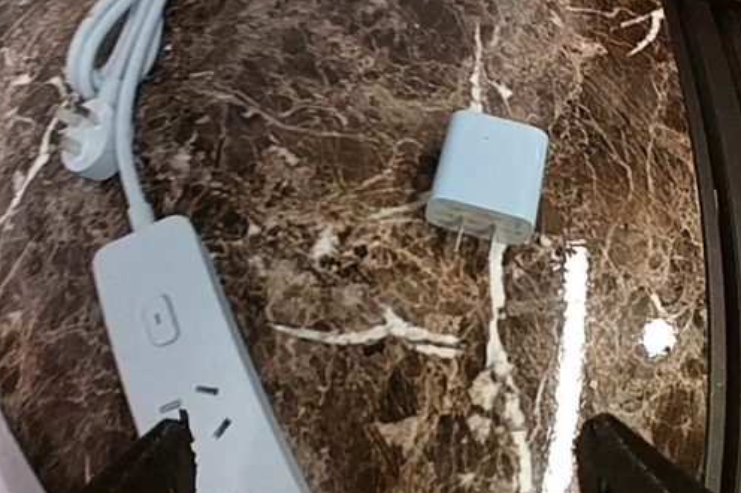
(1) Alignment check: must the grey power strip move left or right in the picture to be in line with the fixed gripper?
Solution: right
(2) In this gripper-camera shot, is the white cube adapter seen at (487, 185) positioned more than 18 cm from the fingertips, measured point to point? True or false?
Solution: False.
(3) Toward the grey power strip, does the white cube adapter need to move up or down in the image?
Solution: down
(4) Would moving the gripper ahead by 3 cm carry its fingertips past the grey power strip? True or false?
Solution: False.
